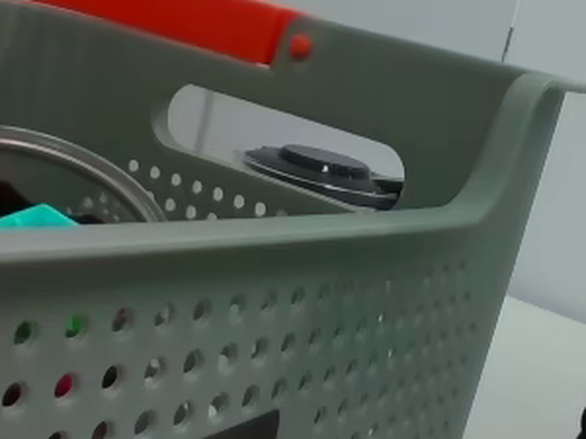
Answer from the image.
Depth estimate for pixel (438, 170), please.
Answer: 15.7 inches
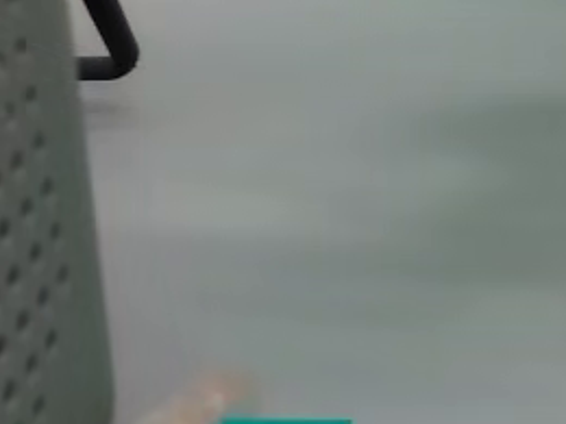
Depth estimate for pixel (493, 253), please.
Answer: 16.6 inches
